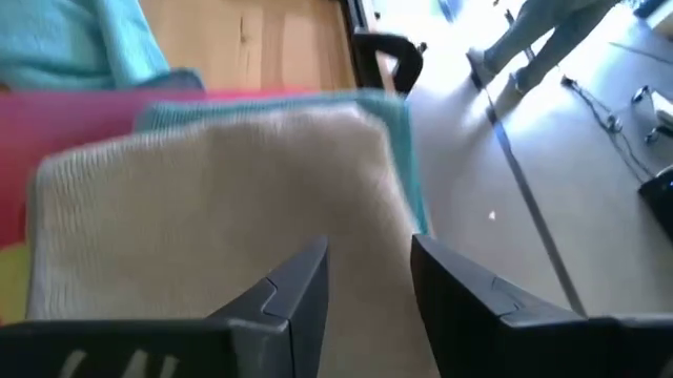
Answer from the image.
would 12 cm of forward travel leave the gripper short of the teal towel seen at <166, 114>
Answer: no
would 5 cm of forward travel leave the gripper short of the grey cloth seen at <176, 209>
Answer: no
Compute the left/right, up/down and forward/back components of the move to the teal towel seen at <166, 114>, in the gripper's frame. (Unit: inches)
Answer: It's 3.8 in left, 1.3 in up and 2.9 in forward.
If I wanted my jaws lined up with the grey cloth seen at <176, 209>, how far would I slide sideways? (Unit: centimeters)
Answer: Should be 7.7 cm left.
